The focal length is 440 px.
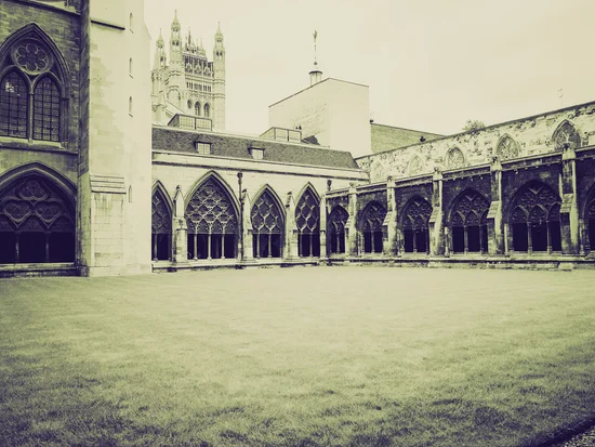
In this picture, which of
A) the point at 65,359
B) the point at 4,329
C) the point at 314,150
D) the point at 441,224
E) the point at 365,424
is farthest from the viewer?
the point at 314,150

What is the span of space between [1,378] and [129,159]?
18.0 meters

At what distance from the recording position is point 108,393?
3.92m

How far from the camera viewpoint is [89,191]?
64.0 ft

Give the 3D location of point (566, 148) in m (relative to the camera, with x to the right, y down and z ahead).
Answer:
(11.96, -3.32, 19.56)

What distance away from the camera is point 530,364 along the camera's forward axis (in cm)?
466

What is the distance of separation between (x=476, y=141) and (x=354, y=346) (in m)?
27.6

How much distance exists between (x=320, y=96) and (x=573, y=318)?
119 feet

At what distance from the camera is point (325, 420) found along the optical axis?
3273mm

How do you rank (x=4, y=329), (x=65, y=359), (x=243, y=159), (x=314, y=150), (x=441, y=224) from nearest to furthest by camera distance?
(x=65, y=359) < (x=4, y=329) < (x=441, y=224) < (x=243, y=159) < (x=314, y=150)

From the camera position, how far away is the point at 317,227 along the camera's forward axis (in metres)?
32.9

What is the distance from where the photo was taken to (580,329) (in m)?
6.28

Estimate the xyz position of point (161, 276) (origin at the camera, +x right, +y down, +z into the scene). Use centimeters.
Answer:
(-624, 243, 2037)

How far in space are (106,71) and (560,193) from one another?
2149cm

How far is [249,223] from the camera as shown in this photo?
2884cm

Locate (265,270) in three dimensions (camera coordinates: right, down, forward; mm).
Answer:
(-1976, 2877, 27430)

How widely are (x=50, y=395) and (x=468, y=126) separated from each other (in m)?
66.9

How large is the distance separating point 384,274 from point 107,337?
1507 centimetres

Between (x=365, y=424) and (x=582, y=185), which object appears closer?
(x=365, y=424)

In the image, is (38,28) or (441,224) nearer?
(38,28)

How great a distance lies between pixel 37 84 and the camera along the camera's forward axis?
68.3ft

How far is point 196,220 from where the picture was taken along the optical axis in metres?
27.6

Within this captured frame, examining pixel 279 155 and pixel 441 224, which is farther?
pixel 279 155
